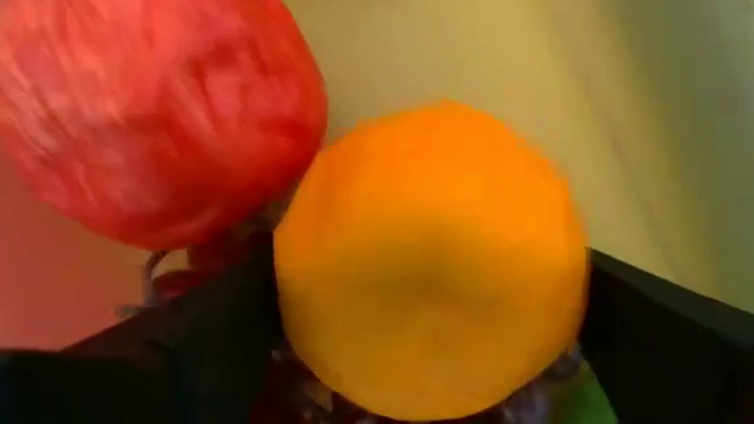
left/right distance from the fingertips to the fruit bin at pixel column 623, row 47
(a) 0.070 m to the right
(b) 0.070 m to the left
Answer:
(a) 0.070 m to the right
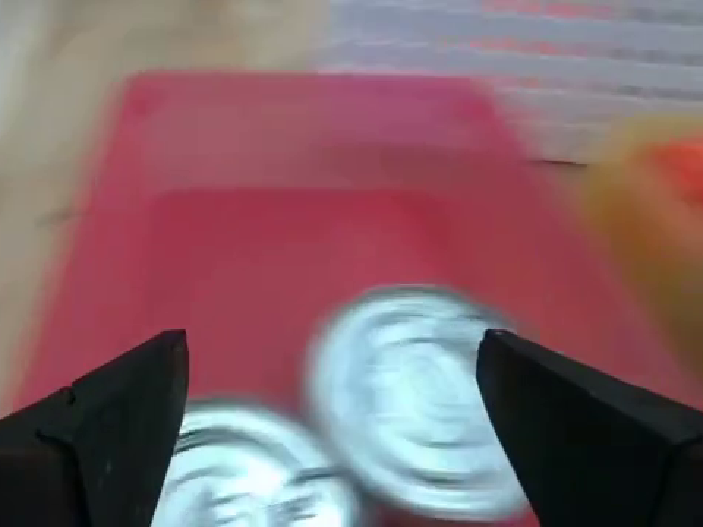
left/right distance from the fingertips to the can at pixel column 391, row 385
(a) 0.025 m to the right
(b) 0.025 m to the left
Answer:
(a) 0.025 m to the right
